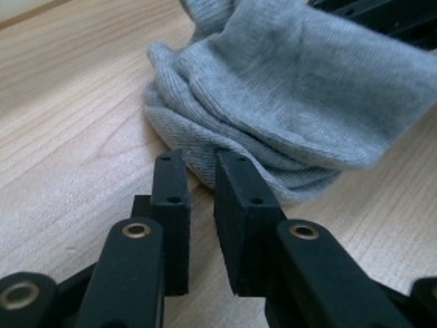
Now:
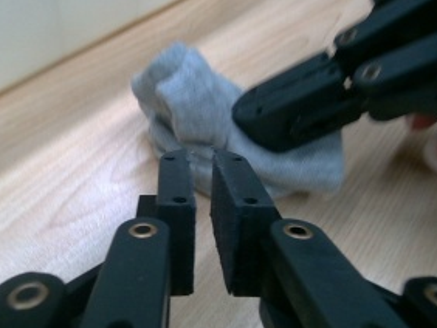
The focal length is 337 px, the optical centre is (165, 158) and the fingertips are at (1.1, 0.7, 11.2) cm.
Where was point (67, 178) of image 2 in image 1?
[115, 107]
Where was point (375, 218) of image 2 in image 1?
out of view
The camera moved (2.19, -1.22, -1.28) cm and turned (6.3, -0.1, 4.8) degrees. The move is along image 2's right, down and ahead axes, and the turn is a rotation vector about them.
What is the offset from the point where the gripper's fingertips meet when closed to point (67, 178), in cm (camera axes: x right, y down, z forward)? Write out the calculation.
Same point in image 1: (115, 107)
Lens distortion: small
With the camera's turn undone = (115, 107) rotated by (-6.3, 0.1, -4.8) degrees = (114, 149)
Disparity in x = 114 − 67 = 47 px
Pixels from centre = 114 − 165 = -51 px
Depth = (focal length × move right − pixels from centre × move ahead) / disparity = (337 × 2.19 − (-51) × (-1.28)) / 47 = (738.03 − 65.28) / 47 = 672.75 / 47 = 14.3 cm
Right of the camera = (x − centre x) × depth / focal length = (67 − 165) × 14.3 / 337 = -4.2 cm
Down from the camera = (y − centre y) × depth / focal length = (178 − 158) × 14.3 / 337 = 0.8 cm
From the fingertips = (right, down, depth) − fingertips = (-4.2, 0.8, 14.3) − (1.1, 0.7, 11.2) = (-5.3, 0.1, 3.1) cm
Between the fingers? no
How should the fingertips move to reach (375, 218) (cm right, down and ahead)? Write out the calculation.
Same point in image 1: out of view, so can't triangulate
Depth by eye ≈ 14.3 cm
Right of the camera = (x − centre x) × depth / focal length = (375 − 165) × 14.3 / 337 = 8.9 cm
Down from the camera = (y − centre y) × depth / focal length = (218 − 158) × 14.3 / 337 = 2.5 cm
From the fingertips = (right, down, depth) − fingertips = (8.9, 2.5, 14.3) − (1.1, 0.7, 11.2) = (7.8, 1.8, 3.1) cm
Between the fingers? no
